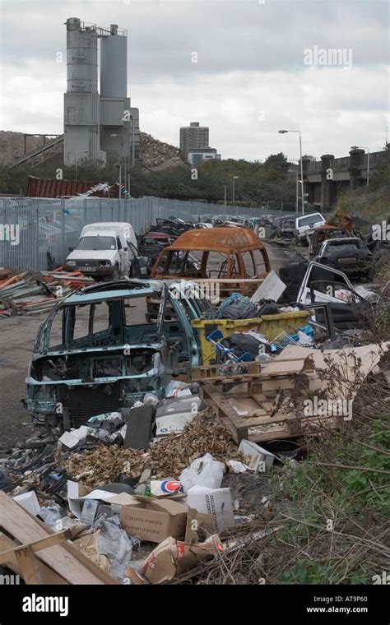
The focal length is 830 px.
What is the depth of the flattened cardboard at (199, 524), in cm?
620.9
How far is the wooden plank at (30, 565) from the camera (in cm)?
514.1
